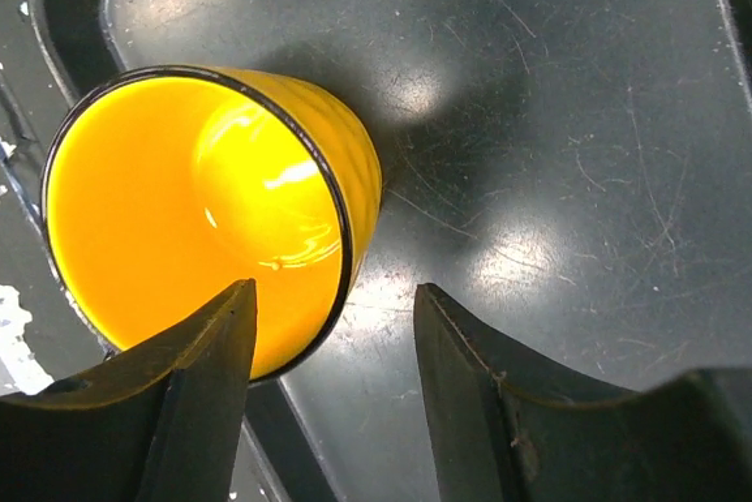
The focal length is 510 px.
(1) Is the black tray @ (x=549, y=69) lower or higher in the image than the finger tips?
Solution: higher
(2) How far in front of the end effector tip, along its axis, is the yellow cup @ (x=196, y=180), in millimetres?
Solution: ~58mm
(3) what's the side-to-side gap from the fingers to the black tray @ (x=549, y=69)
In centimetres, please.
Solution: 7.6cm right
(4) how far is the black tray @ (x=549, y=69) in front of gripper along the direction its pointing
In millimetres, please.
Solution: ~77mm
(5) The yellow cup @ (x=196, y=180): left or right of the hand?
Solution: left
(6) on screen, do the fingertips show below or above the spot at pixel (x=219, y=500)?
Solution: above
